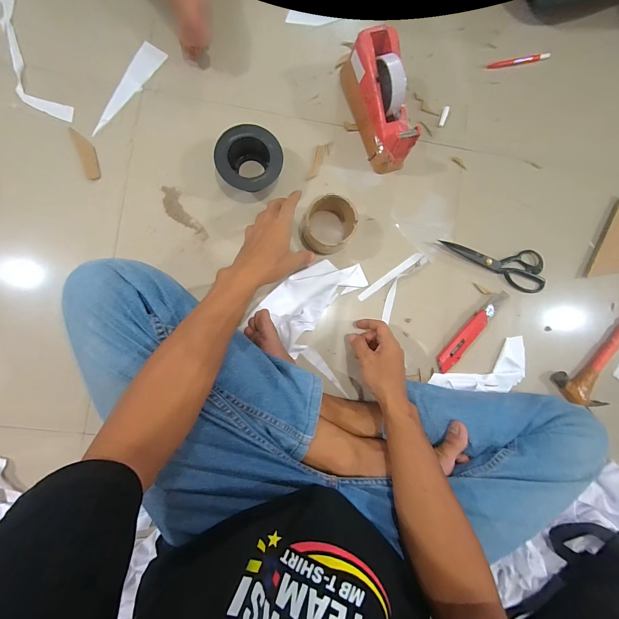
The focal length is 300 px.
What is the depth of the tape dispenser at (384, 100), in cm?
50.6
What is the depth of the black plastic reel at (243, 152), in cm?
50.7
